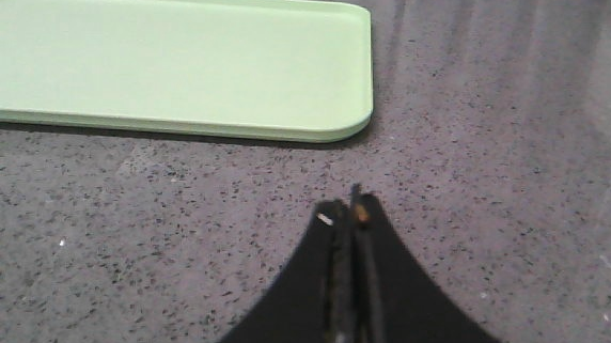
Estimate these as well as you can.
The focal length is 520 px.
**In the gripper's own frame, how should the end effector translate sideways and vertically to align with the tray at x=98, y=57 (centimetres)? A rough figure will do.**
19 centimeters left and 4 centimeters down

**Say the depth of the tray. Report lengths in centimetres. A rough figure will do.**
40 centimeters

